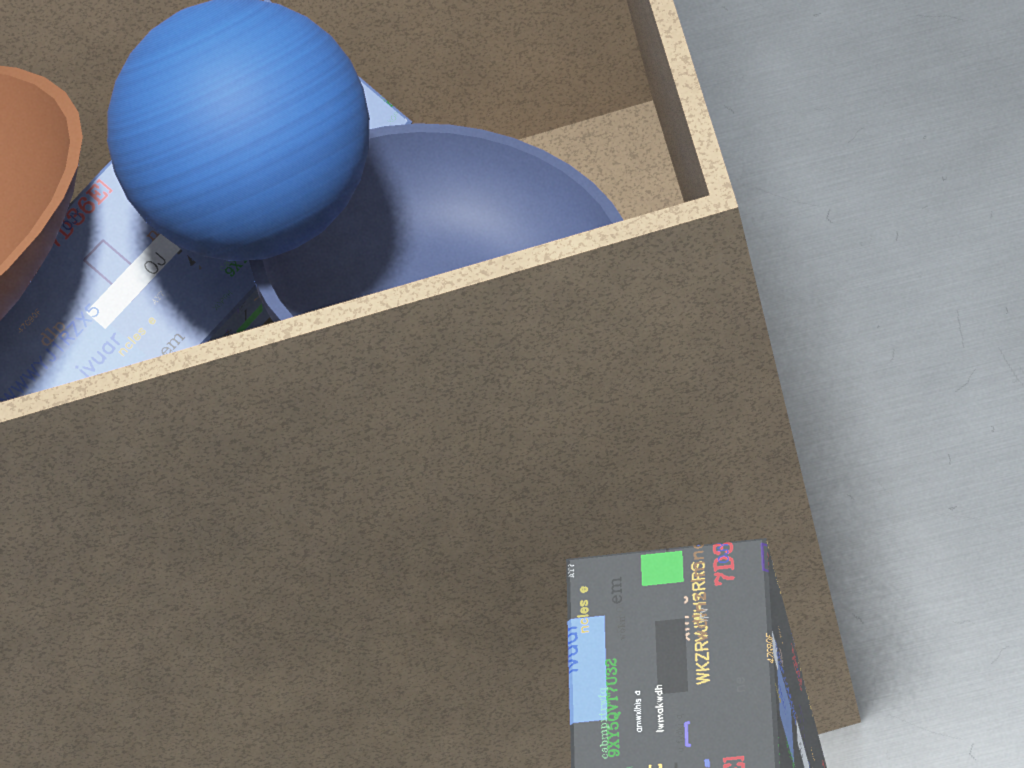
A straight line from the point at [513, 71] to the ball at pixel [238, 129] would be 8.1 inches long.
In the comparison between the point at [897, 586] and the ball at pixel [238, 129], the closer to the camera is the ball at pixel [238, 129].
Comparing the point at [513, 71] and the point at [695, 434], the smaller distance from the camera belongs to the point at [695, 434].
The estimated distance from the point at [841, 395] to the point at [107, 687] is 9.0 inches.
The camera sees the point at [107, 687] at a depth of 29.8 inches.
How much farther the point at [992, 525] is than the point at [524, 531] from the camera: 4.9 inches.
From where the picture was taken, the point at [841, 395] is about 35.2 inches away.
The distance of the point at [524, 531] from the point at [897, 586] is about 6.1 inches.
